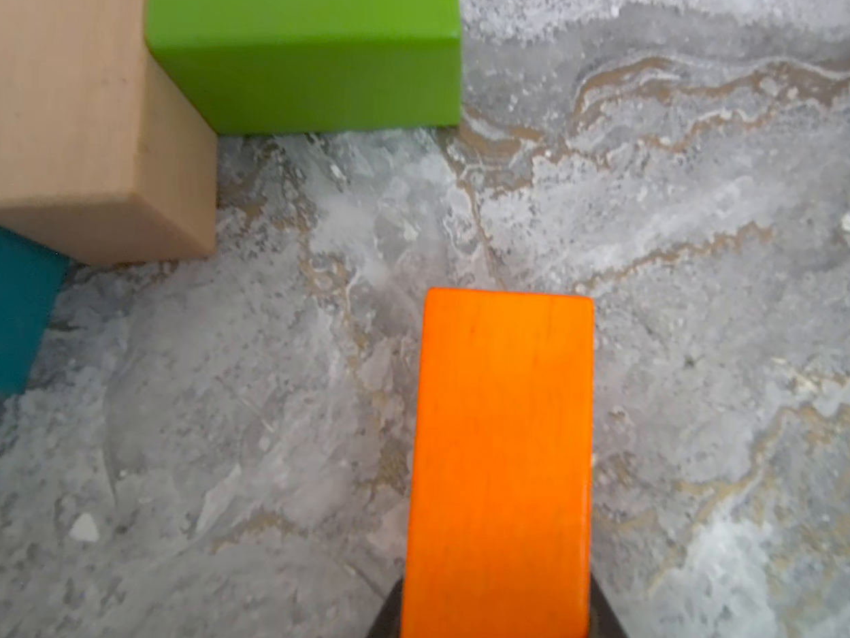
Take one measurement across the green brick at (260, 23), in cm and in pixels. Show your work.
Real span: about 5.8 cm
Opposite edges: (146, 23), (460, 23)
Apparent span = 460 - 146 = 314 px
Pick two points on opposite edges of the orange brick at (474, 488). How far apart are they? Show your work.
Real span: about 3.0 cm
Opposite edges: (411, 485), (591, 495)
Apparent span = sqrt((591 - 411)^2 + (495 - 485)^2) = 180 px
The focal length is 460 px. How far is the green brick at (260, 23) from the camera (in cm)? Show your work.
Depth = focal length * real span / apparent span = 460 * 5.8 / 314 = 8.5 cm
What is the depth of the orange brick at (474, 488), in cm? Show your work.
Depth = focal length * real span / apparent span = 460 * 3.0 / 180 = 7.7 cm
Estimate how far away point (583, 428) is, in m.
0.079
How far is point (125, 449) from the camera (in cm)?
9.8
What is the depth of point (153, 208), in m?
0.085
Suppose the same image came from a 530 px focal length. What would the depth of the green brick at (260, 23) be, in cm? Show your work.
Depth = focal length * real span / apparent span = 530 * 5.8 / 314 = 9.8 cm
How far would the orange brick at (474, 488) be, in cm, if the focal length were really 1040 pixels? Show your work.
Depth = focal length * real span / apparent span = 1040 * 3.0 / 180 = 17.3 cm
